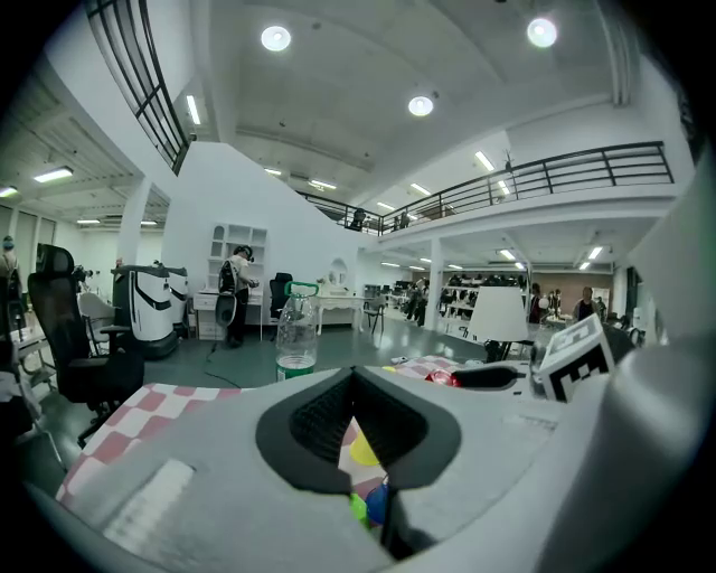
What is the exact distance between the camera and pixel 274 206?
2.912m

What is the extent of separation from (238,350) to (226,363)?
1.247ft

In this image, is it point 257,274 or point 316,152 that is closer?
point 257,274

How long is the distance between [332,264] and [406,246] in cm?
296.8

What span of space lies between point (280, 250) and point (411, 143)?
16.586 feet

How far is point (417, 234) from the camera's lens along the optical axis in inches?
174.85

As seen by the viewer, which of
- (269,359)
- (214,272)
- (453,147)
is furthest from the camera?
(453,147)

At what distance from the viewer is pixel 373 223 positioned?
20.243 feet

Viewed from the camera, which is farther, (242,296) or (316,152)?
(316,152)

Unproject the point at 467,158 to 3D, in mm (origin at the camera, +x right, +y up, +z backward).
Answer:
(3758, 4096, -4172)

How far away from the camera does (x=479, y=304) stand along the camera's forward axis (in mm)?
511

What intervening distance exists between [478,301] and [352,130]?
6.207 meters

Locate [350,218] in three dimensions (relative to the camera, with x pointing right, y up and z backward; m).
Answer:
(-0.054, 2.322, -5.871)

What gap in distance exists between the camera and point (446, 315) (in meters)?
4.161

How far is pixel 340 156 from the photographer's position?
5562mm

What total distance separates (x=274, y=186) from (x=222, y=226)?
4.130ft

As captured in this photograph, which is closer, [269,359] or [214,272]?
[269,359]

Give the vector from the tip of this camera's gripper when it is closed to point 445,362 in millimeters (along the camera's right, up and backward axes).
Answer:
(432, -318, -587)

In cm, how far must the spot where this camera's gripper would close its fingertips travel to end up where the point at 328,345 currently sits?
282.6

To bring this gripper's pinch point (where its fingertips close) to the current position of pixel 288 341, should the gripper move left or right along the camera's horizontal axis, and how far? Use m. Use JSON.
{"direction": "left", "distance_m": 0.133}

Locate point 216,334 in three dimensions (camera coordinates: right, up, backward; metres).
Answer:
(-2.088, -0.785, -2.148)

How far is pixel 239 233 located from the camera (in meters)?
2.596

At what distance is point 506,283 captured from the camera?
2.665m

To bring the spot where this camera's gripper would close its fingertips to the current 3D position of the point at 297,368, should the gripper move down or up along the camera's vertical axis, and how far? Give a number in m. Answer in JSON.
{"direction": "down", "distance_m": 0.115}

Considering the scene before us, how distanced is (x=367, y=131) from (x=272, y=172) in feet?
14.161

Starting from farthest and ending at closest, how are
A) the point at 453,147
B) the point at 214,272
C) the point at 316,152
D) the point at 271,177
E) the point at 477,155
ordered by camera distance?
the point at 316,152
the point at 477,155
the point at 453,147
the point at 271,177
the point at 214,272

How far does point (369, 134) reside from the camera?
4.419 m
